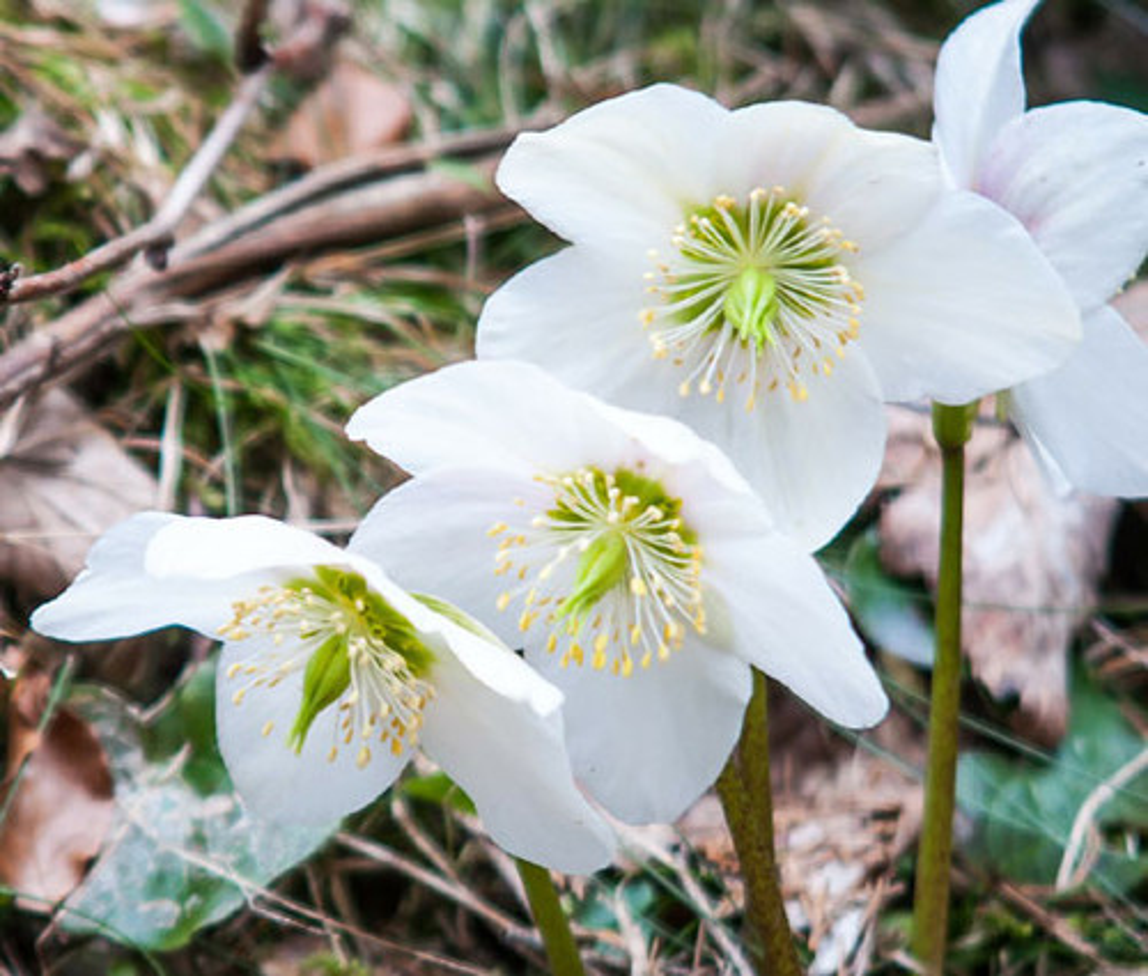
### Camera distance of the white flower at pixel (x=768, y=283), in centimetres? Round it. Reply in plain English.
The depth of the white flower at pixel (x=768, y=283) is 25 cm.

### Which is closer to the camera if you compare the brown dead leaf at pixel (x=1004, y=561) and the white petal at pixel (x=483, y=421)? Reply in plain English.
Of the brown dead leaf at pixel (x=1004, y=561) and the white petal at pixel (x=483, y=421), nearest the camera position is the white petal.

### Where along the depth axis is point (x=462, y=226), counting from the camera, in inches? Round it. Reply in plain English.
Looking through the camera, point (x=462, y=226) is about 16 in away.

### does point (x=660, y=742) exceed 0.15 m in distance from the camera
yes

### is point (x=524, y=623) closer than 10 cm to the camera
no

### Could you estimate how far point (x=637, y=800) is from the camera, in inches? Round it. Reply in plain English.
Point (x=637, y=800) has a depth from the camera of 9 in.

